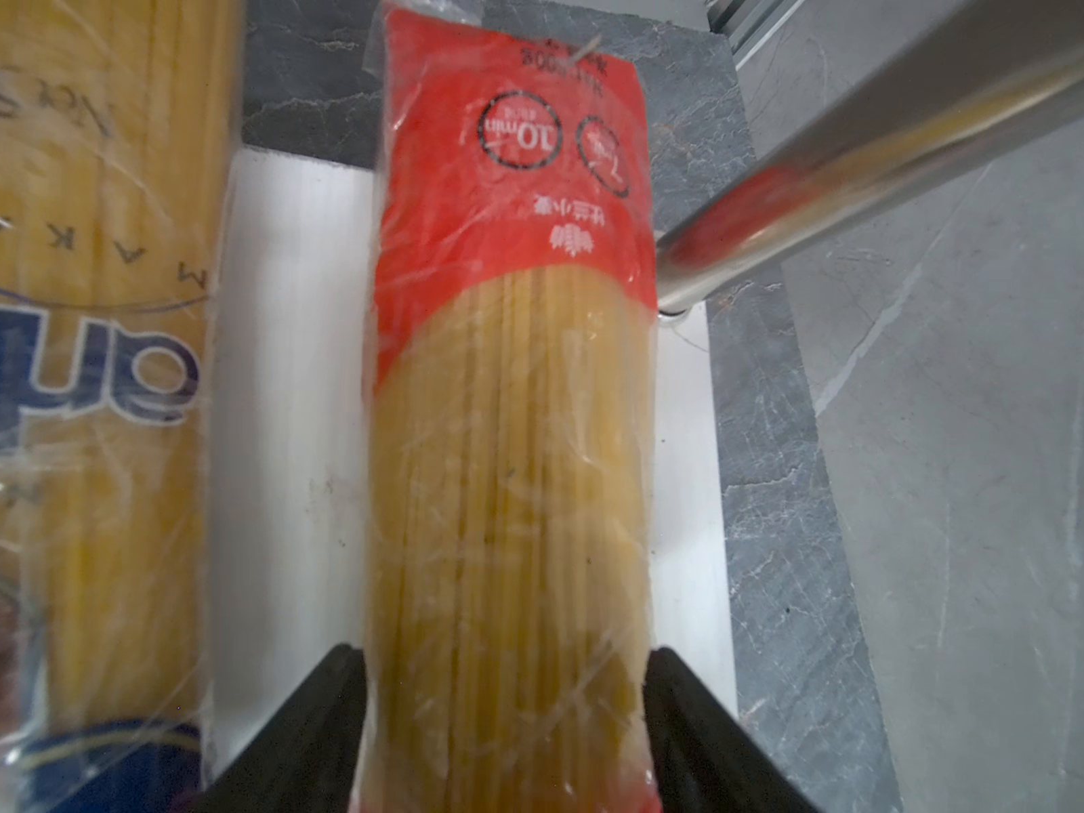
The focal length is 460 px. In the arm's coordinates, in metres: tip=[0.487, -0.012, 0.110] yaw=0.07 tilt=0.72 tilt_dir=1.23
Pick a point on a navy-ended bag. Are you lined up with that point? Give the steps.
Navy-ended bag: at (59, 351)
Where the gripper would land if lowered vertically: (501, 666)
Error right in the image ≈ -0.080 m
Error up in the image ≈ 0.056 m
Image right, in the arm's axes = (cos(yaw), sin(yaw)) = (cos(0.07), sin(0.07)) = (0.998, 0.070)
Image up, in the arm's axes = (-sin(yaw), cos(yaw)) = (-0.070, 0.998)
Move = error right × image right + error up × image up = -0.080 × (0.998, 0.070) + 0.056 × (-0.070, 0.998) = (-0.084, 0.050) m
Target = tip + move = (0.487, -0.012) + (-0.084, 0.050) = (0.403, 0.038) m
Distance to move = √((-0.084)² + 0.050²) = 0.098 m
Lined up (within 0.02 m)? 0.098 ≥ 0.02, so no
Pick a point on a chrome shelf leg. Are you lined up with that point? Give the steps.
Chrome shelf leg: at (904, 141)
Where the gripper would land if lowered vertically: (501, 666)
Error right in the image ≈ 0.066 m
Error up in the image ≈ 0.096 m
Image right, in the arm's axes = (cos(yaw), sin(yaw)) = (cos(0.07), sin(0.07)) = (0.998, 0.070)
Image up, in the arm's axes = (-sin(yaw), cos(yaw)) = (-0.070, 0.998)
Move = error right × image right + error up × image up = 0.066 × (0.998, 0.070) + 0.096 × (-0.070, 0.998) = (0.059, 0.100) m
Target = tip + move = (0.487, -0.012) + (0.059, 0.100) = (0.546, 0.088) m
Distance to move = √(0.059² + 0.100²) = 0.116 m
Lined up (within 0.02 m)? 0.116 ≥ 0.02, so no
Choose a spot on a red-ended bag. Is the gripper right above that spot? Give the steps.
Red-ended bag: at (511, 351)
Where the gripper would land if lowered vertically: (501, 666)
Error right in the image ≈ 0.001 m
Error up in the image ≈ 0.063 m
Image right, in the arm's axes = (cos(yaw), sin(yaw)) = (cos(0.07), sin(0.07)) = (0.998, 0.070)
Image up, in the arm's axes = (-sin(yaw), cos(yaw)) = (-0.070, 0.998)
Move = error right × image right + error up × image up = 0.001 × (0.998, 0.070) + 0.063 × (-0.070, 0.998) = (-0.003, 0.063) m
Target = tip + move = (0.487, -0.012) + (-0.003, 0.063) = (0.484, 0.051) m
Distance to move = √((-0.003)² + 0.063²) = 0.063 m
Lined up (within 0.02 m)? 0.063 ≥ 0.02, so no
